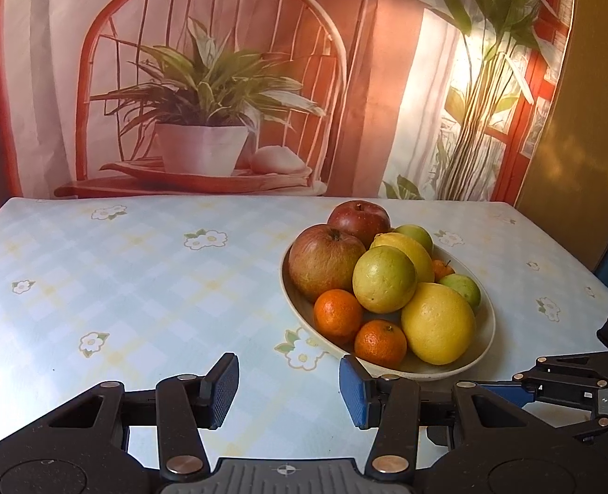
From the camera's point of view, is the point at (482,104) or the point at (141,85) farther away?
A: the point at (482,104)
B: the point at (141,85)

A

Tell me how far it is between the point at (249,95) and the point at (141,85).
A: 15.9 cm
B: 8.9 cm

A

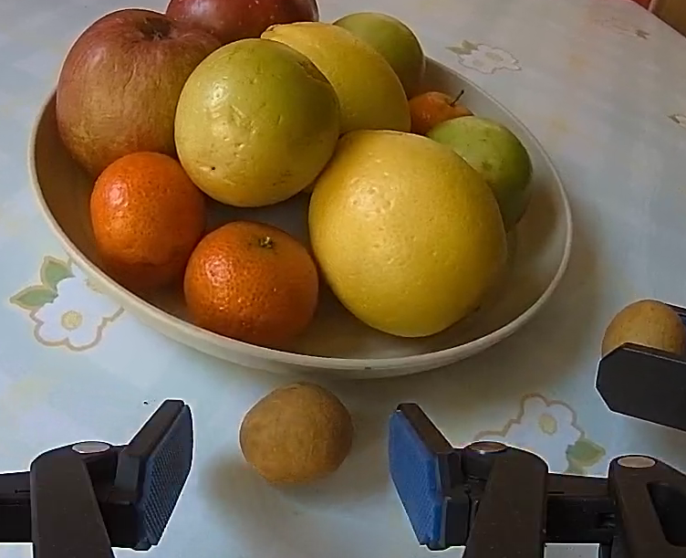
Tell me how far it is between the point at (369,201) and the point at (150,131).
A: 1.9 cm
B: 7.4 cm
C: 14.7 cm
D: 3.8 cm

B

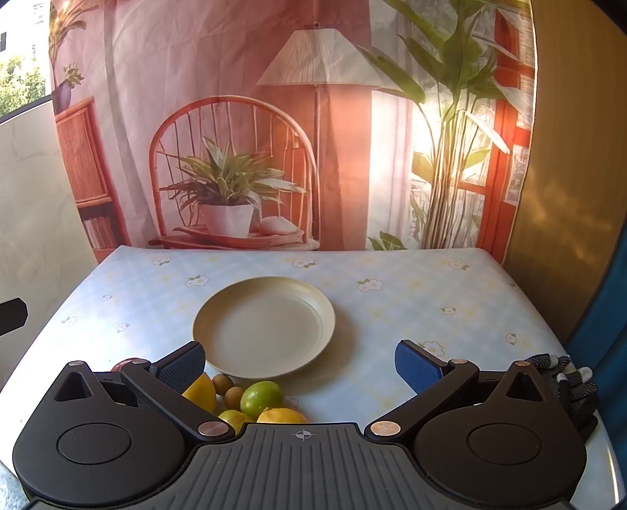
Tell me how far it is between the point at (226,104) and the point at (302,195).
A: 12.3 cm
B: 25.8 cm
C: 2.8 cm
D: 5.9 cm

B

